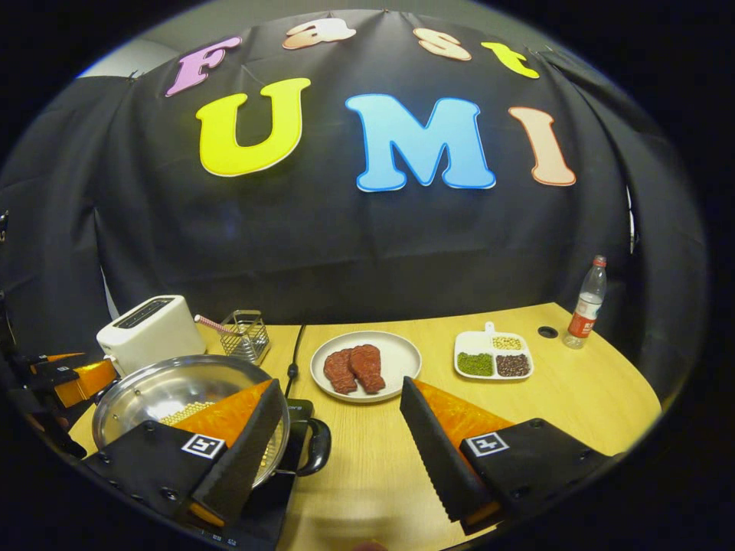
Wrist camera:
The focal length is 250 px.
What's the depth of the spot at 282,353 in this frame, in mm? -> 484 mm
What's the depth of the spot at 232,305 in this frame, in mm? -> 639 mm
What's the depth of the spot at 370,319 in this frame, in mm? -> 654 mm
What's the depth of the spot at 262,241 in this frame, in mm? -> 580 mm
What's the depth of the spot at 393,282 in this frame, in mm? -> 623 mm
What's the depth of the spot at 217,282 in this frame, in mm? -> 612 mm
